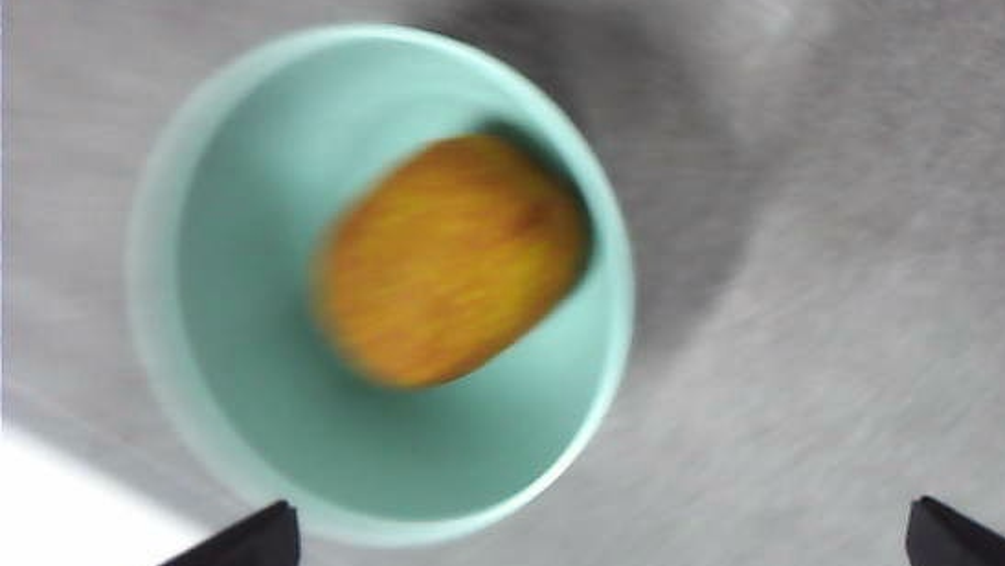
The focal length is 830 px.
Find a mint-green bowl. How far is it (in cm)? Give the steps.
Position in the image: (287, 131)
Edge pixels: (381, 26), (381, 543)
Span in pixels = 543 − 26 = 517 px
Real span ≈ 12.4 cm
Distance from the camera = focal length × real span ÷ span in pixels = 830 × 12.4 ÷ 517 = 19.9 cm
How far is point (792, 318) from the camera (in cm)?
22.9
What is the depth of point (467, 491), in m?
0.208
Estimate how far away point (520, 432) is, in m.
0.223
